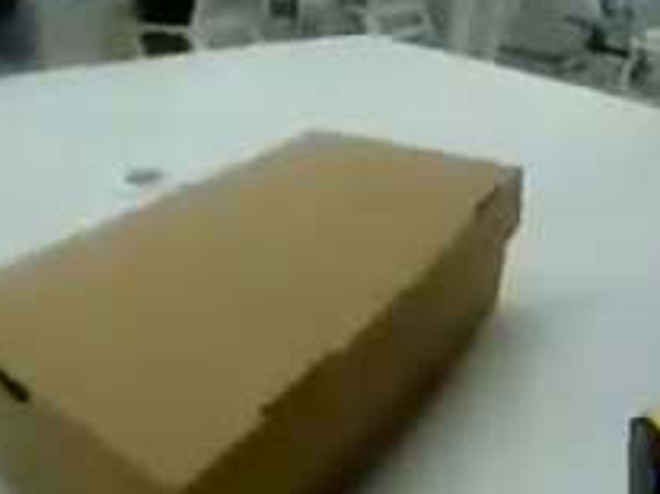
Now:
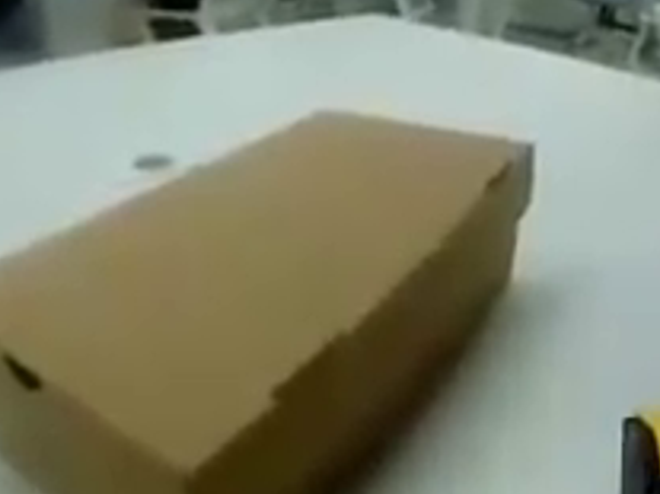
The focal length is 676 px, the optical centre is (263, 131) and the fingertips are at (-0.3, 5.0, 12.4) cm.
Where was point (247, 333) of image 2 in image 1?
[236, 349]
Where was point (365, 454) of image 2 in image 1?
[353, 471]
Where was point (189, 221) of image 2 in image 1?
[180, 237]
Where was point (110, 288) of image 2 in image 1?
[97, 306]
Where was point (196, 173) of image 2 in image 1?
[186, 190]
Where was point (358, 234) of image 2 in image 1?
[344, 258]
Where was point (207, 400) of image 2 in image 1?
[195, 416]
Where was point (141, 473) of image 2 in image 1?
[129, 488]
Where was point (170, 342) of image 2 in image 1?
[157, 361]
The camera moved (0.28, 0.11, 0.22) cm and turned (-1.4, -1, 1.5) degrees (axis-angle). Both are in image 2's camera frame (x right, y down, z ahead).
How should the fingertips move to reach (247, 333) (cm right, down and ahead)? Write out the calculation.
Same point in image 1: (236, 349)
Lens distortion: small
With the camera's turn undone = (236, 349) rotated by (1.4, 1, -1.5) degrees = (253, 331)
Parallax in x = 253 - 247 = 6 px, too small to triangulate
Estimated depth ~ 22.7 cm
Right of the camera ~ -0.6 cm
Down from the camera ~ 7.0 cm
Offset = (right, down, depth) - fingertips = (-0.6, 7.0, 22.7) - (-0.3, 5.0, 12.4) = (-0.3, 2.0, 10.3) cm
Between the fingers? no
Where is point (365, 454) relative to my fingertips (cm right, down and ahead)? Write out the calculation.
Same point in image 1: (353, 471)
Lens distortion: too large to triangulate
Estimated depth ~ 26.9 cm
Right of the camera ~ 4.4 cm
Down from the camera ~ 14.1 cm
Offset = (right, down, depth) - fingertips = (4.4, 14.1, 26.9) - (-0.3, 5.0, 12.4) = (4.7, 9.1, 14.5) cm
Between the fingers? no
